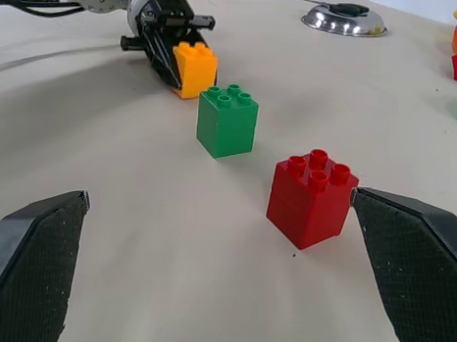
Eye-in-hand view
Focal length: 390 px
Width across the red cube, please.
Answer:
4.2cm
